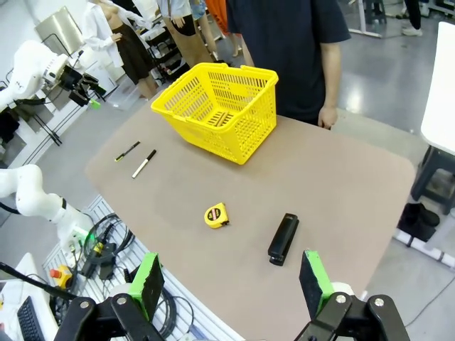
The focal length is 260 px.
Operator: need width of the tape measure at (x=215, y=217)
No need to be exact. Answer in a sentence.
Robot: A gripper closing on the tape measure at (x=215, y=217) needs an opening of about 62 mm.
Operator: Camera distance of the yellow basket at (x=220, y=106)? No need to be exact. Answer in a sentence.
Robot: From the lens, the yellow basket at (x=220, y=106) is about 949 mm away.
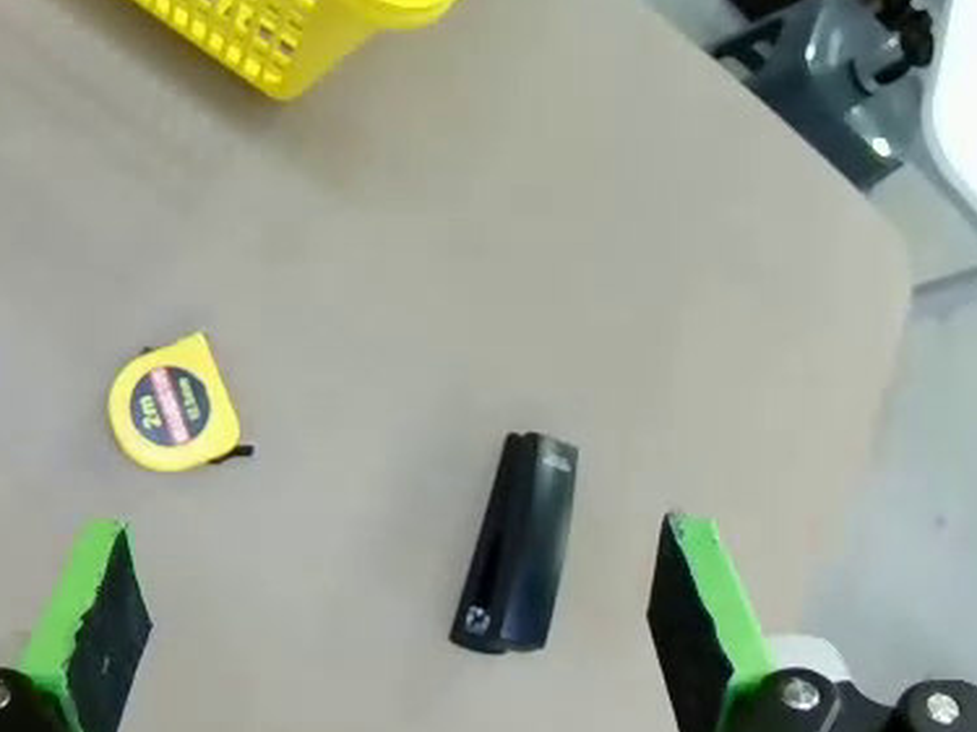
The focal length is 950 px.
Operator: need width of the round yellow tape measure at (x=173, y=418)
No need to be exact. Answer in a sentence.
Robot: A gripper closing on the round yellow tape measure at (x=173, y=418) needs an opening of about 55 mm.
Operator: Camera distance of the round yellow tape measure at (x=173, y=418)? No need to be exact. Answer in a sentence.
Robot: From the lens, the round yellow tape measure at (x=173, y=418) is about 414 mm away.
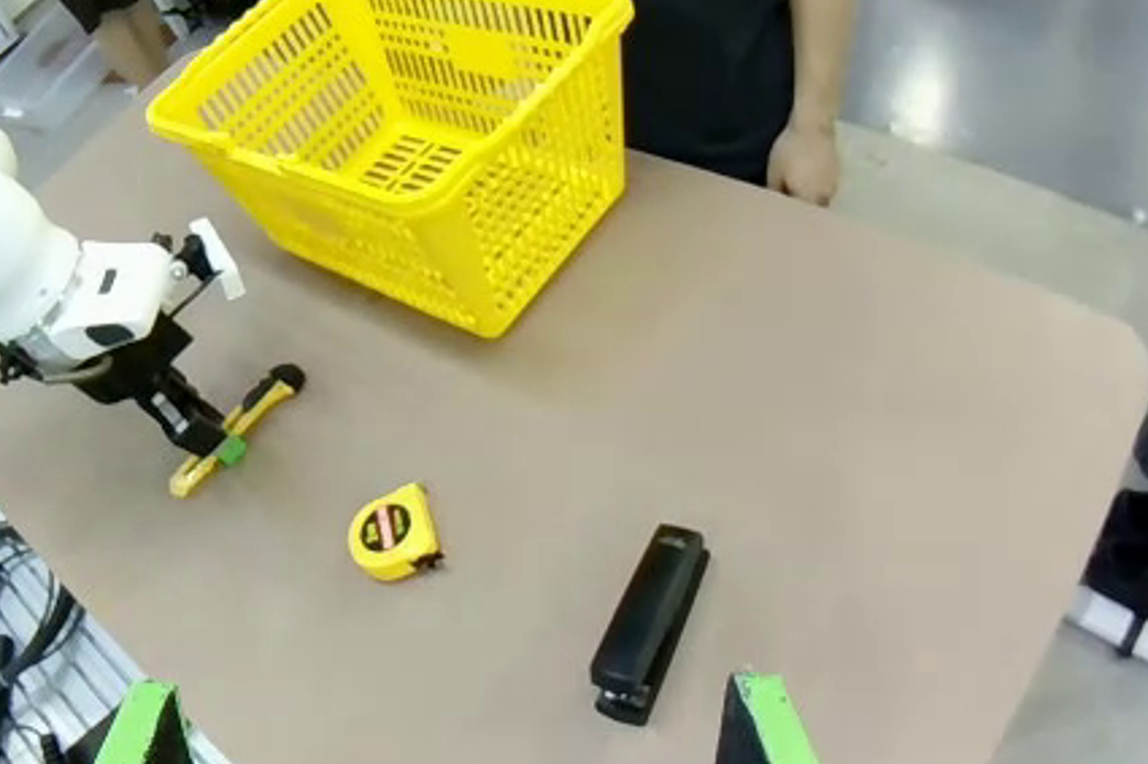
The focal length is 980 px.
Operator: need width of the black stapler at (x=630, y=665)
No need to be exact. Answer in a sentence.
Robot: A gripper closing on the black stapler at (x=630, y=665) needs an opening of about 38 mm.
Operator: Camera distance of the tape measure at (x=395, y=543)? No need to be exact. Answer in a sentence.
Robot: From the lens, the tape measure at (x=395, y=543) is about 656 mm away.
